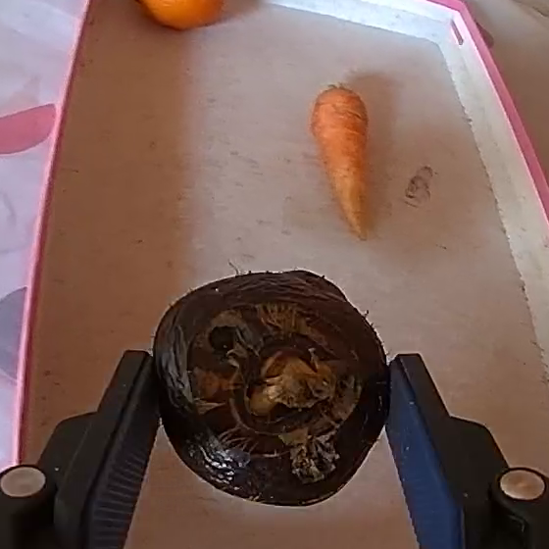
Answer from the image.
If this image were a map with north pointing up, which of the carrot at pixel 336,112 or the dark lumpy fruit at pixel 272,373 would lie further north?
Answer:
the carrot
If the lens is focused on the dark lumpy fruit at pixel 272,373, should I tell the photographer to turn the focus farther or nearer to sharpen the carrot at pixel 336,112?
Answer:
farther
